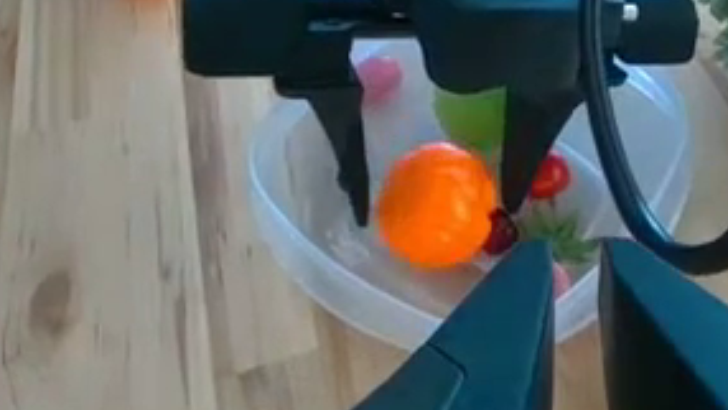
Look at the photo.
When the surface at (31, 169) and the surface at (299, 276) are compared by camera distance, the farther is the surface at (31, 169).
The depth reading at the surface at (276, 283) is 15.6in.
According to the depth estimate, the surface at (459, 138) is 15.9in from the camera.
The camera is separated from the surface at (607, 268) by 3.7in.
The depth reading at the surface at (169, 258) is 16.3in.
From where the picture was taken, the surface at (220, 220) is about 16.6in away.
